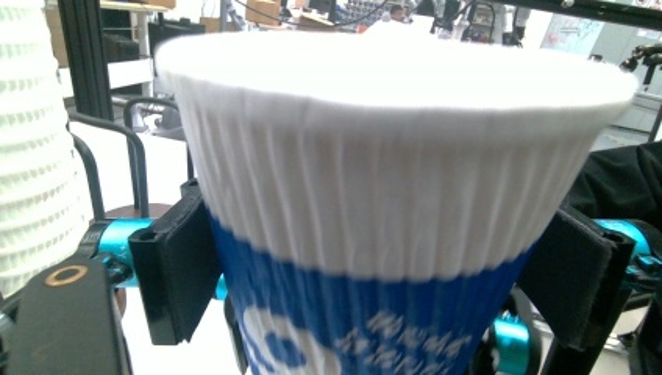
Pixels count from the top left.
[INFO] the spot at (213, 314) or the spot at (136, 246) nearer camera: spot at (136, 246)
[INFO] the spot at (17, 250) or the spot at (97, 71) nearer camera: spot at (17, 250)
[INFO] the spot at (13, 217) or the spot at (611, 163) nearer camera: spot at (13, 217)
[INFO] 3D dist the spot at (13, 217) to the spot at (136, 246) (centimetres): 16
